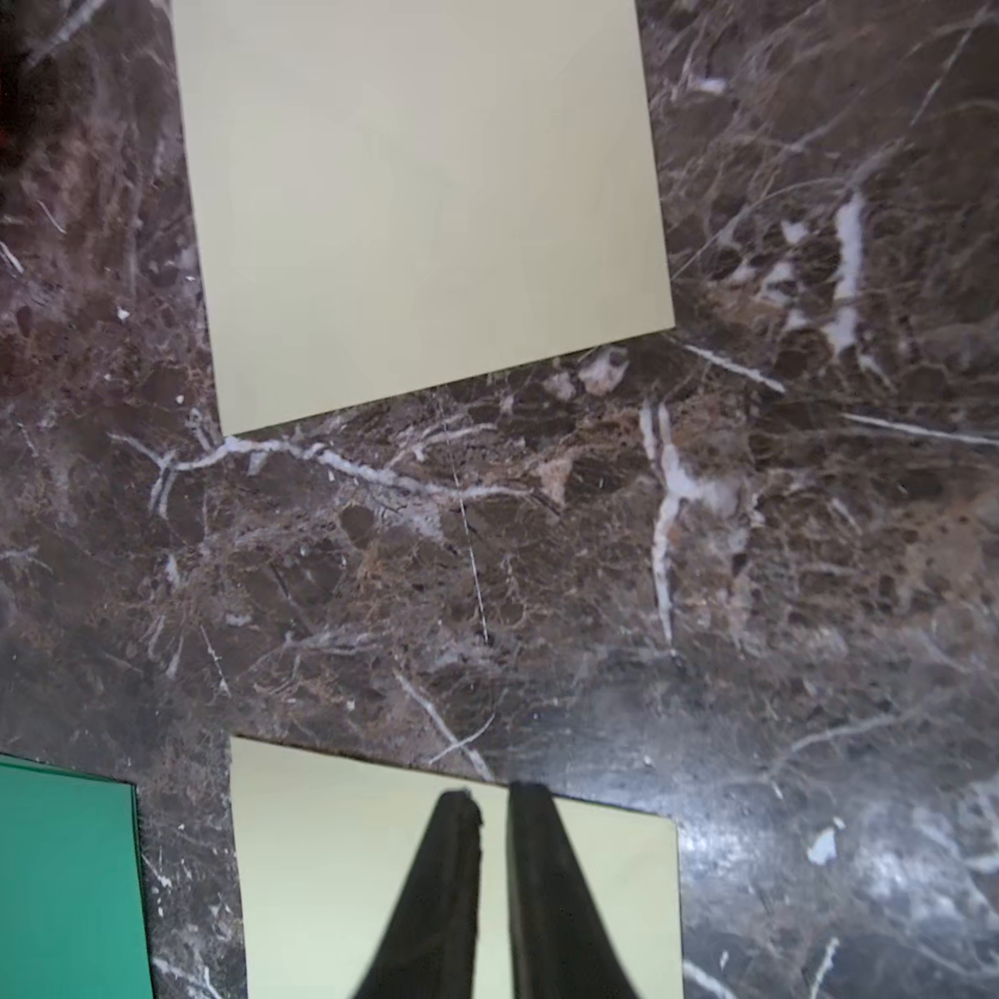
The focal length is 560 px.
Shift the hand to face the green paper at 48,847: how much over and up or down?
26.0 cm left, then 22.8 cm down
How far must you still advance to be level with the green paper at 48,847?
14.1 cm
